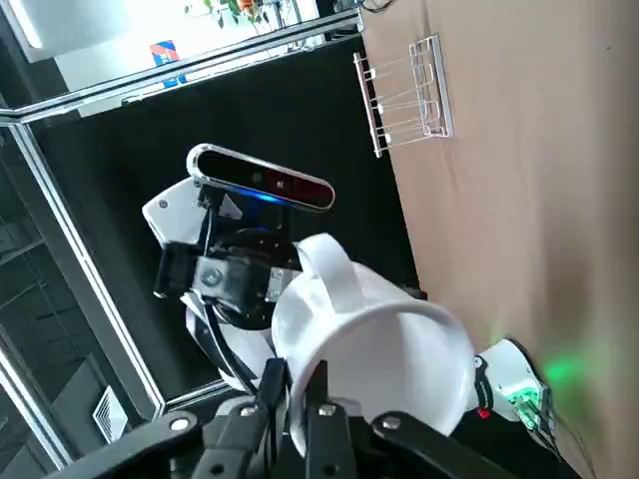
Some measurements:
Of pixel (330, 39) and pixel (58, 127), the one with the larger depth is pixel (330, 39).
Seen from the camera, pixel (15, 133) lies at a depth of 1.2 meters.
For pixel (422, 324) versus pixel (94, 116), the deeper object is pixel (94, 116).
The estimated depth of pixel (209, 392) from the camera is 1.5 meters.
